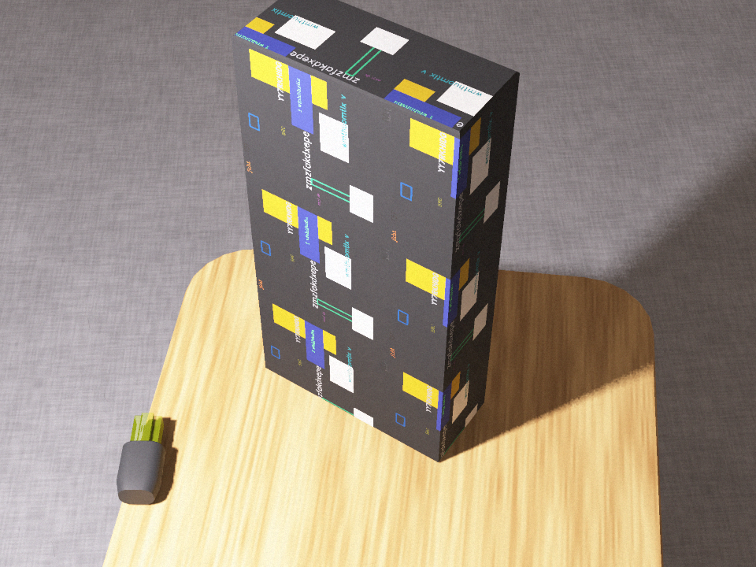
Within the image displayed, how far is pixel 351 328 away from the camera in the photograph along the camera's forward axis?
492 millimetres

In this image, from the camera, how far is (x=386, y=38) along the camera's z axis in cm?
41.9

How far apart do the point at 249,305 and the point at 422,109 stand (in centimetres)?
21.0

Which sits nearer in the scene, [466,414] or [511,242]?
[466,414]

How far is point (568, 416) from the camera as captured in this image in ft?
1.76

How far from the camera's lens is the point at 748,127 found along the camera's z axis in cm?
98.2

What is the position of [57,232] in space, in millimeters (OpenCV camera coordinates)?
(-233, -37, 901)

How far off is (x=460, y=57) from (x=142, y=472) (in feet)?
0.70

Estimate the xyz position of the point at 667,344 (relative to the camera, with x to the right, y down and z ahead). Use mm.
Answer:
(194, 41, 831)

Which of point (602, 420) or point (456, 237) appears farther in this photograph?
point (602, 420)

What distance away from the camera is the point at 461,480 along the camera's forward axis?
0.51 metres

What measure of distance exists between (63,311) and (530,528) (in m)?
0.46

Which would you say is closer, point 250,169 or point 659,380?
point 250,169

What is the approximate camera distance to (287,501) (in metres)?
0.51

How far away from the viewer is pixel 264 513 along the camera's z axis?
0.50 meters

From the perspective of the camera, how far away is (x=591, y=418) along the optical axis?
1.757 feet

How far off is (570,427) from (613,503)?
4.1 centimetres
